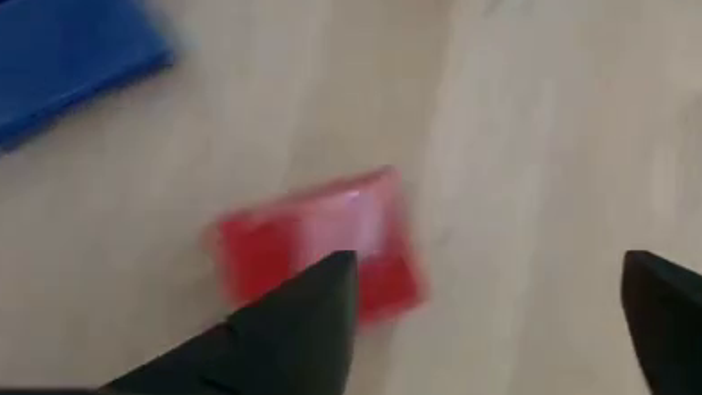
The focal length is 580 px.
### In the camera image, is it false that the blue block at pixel column 63, row 43 isn't on the red block at pixel column 345, row 215's right?
no

### To help someone find the blue block at pixel column 63, row 43, should I tell them to look left of the red block at pixel column 345, row 215 in the image?
yes

